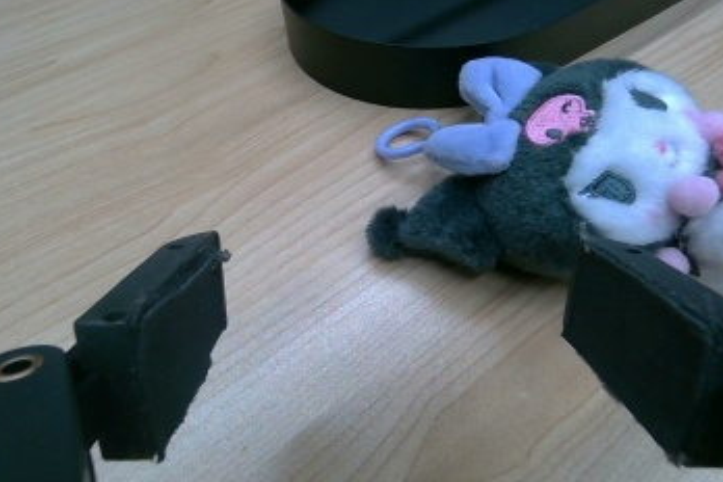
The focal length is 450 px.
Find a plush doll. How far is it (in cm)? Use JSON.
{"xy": [588, 138], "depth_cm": 12.3}
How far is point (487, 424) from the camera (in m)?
0.124
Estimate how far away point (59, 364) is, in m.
0.062
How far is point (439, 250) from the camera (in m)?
0.142
